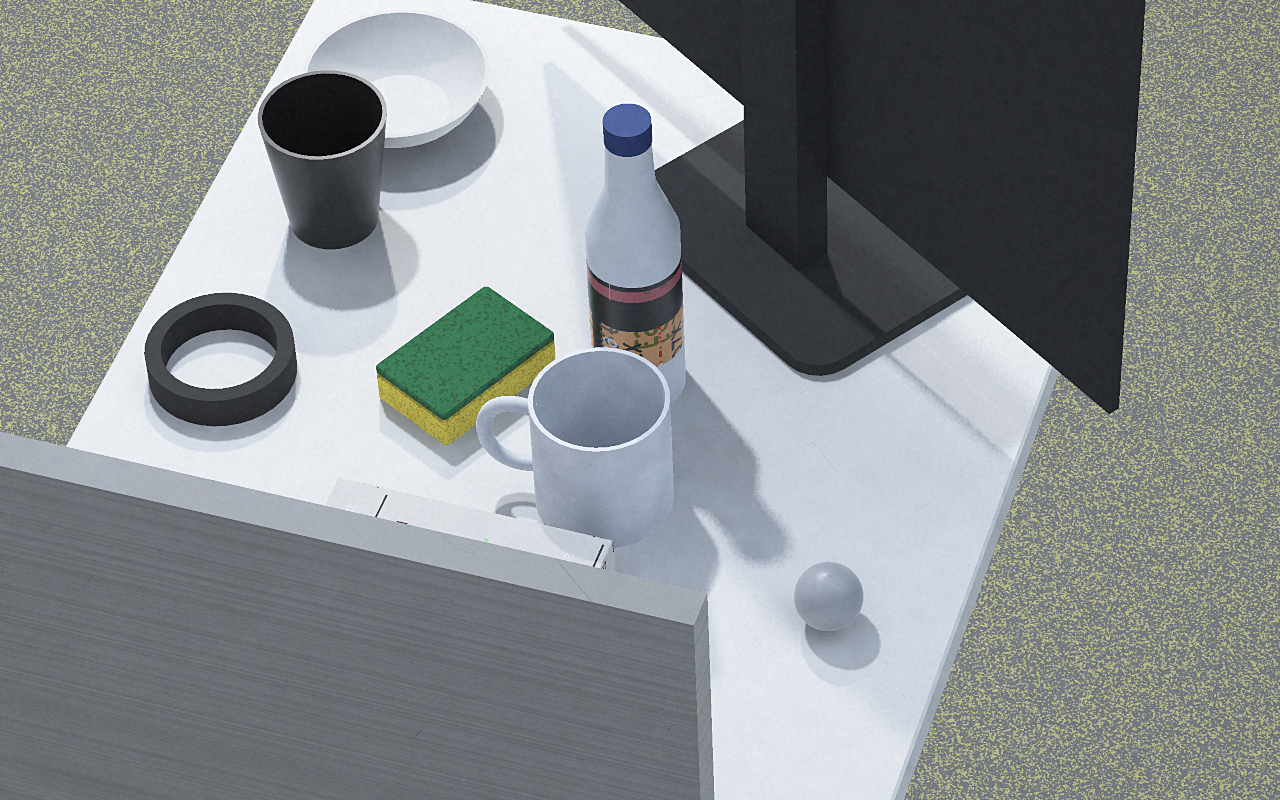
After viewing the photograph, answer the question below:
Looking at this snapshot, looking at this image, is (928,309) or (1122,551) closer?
(928,309)

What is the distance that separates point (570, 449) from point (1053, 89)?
14.71 inches

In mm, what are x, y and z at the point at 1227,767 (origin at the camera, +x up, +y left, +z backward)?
(-287, -459, -3517)

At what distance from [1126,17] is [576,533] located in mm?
490

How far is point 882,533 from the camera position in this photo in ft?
9.252

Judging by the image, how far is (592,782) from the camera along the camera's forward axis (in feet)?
6.932

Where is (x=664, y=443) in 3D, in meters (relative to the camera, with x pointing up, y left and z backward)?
(-0.027, -0.015, -2.785)

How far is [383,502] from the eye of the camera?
9.164ft

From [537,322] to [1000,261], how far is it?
0.316 m

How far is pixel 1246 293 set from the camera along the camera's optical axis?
3.868 meters

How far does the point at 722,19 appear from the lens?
2942 millimetres

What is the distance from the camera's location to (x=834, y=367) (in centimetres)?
290.9

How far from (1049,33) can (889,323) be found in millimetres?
361

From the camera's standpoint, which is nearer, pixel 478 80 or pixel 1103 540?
pixel 478 80

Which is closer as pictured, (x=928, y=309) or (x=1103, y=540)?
(x=928, y=309)

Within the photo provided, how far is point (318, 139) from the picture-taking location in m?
3.019

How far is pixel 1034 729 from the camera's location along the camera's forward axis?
354.9cm
